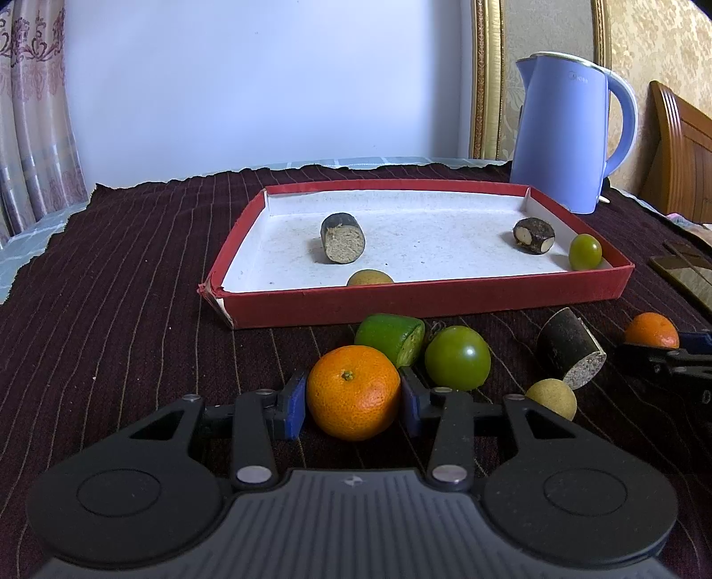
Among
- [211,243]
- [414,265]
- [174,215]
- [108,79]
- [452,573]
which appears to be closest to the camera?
[452,573]

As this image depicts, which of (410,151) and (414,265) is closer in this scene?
(414,265)

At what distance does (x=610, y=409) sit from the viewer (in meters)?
0.139

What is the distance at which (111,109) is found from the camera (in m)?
0.691

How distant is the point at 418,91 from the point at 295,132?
0.337 meters

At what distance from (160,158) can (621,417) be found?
1.092 m

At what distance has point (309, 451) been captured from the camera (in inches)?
5.36

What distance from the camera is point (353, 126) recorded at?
783mm

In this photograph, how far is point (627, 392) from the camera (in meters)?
0.145

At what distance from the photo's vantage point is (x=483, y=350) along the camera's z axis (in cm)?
15.4

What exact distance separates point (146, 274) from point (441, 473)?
0.973 feet

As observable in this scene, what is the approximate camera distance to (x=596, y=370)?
14.8 centimetres

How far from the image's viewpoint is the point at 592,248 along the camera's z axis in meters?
0.234

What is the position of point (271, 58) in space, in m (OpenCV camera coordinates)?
(-0.208, -0.605, 0.669)

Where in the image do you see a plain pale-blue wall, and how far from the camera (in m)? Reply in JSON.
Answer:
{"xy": [267, 79], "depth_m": 0.703}

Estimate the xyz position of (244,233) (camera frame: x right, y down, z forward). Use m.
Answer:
(-0.091, -0.054, 0.266)

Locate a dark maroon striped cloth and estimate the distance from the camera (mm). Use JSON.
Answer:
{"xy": [111, 276], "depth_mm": 265}

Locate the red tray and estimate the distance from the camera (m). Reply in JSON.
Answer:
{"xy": [426, 300], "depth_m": 0.197}

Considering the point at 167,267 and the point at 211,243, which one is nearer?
the point at 167,267

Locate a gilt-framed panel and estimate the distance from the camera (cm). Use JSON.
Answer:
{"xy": [484, 76], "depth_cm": 59.4}

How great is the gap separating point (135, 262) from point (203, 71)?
0.709 meters
